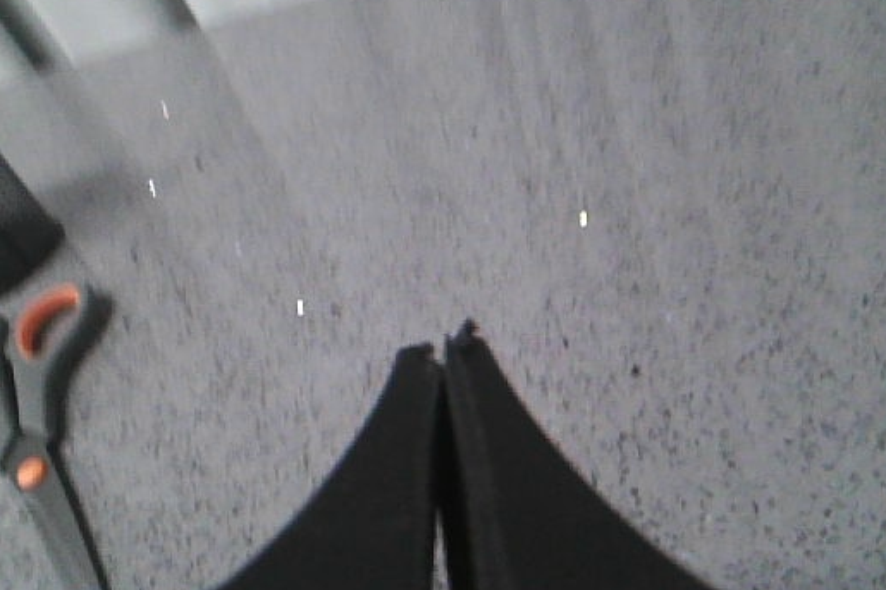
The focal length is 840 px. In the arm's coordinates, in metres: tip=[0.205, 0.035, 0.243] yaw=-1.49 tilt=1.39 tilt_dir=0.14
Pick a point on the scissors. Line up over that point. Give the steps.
Scissors: pixel (12, 417)
Where the gripper would land: below the picture
Offset right in the picture ≈ -0.223 m
Offset up in the picture ≈ 0.161 m
Picture right, in the arm's axes = (cos(yaw), sin(yaw)) = (cos(-1.49), sin(-1.49)) = (0.081, -0.997)
Picture up, in the arm's axes = (-sin(yaw), cos(yaw)) = (0.997, 0.081)
Move = offset right * picture right + offset up * picture up = -0.223 * (0.081, -0.997) + 0.161 * (0.997, 0.081) = (0.142, 0.235) m
Goal = tip + move = (0.205, 0.035) + (0.142, 0.235) = (0.347, 0.270) m
Distance to move = sqrt(0.142^2 + 0.235^2) = 0.275 m
Already lined up (within 0.02 m)? 0.275 >= 0.02, so no
